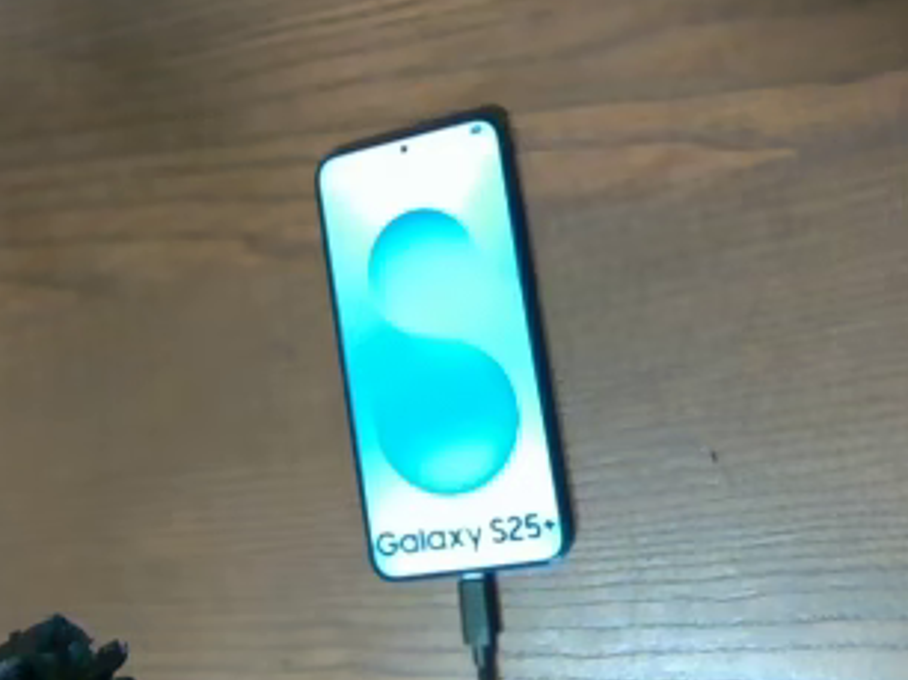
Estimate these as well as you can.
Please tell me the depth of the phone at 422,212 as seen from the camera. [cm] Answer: It's roughly 34.5 cm from the lens.
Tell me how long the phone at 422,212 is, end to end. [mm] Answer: It's about 158 mm long.
